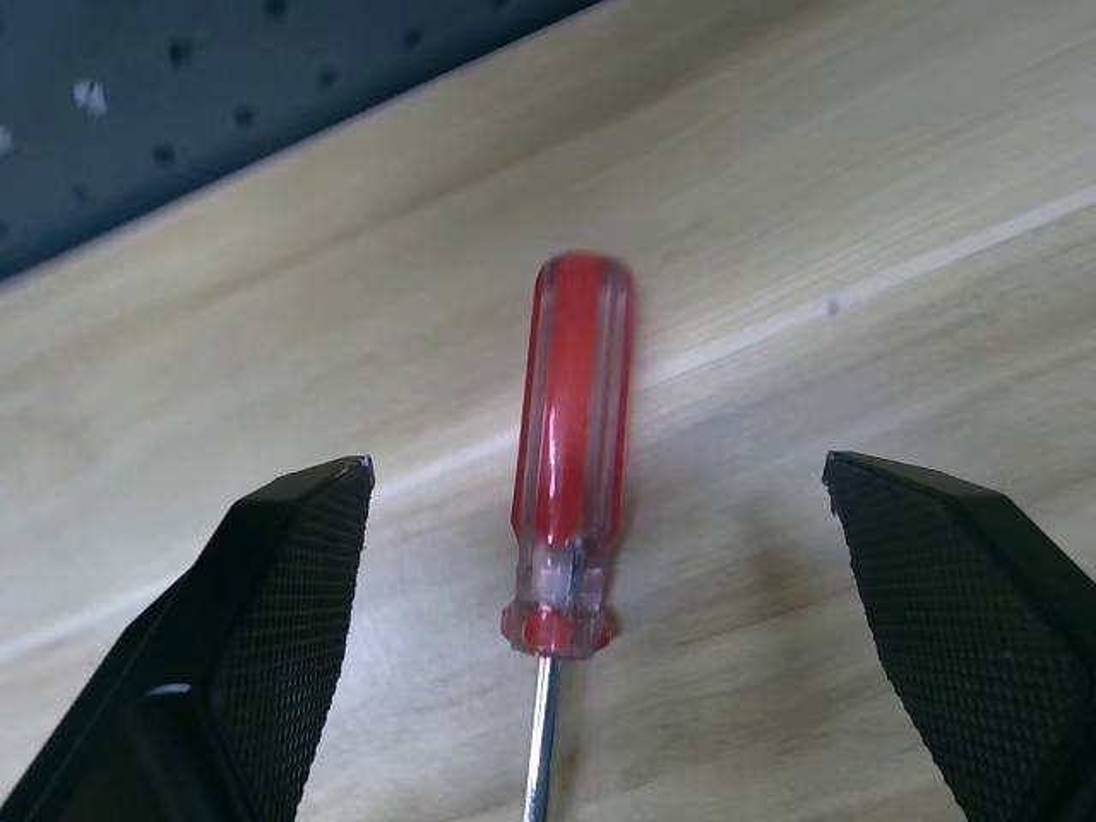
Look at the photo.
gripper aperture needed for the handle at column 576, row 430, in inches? approximately 0.9 inches
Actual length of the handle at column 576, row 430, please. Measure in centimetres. approximately 8.8 centimetres
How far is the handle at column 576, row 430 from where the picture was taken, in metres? approximately 0.145 metres
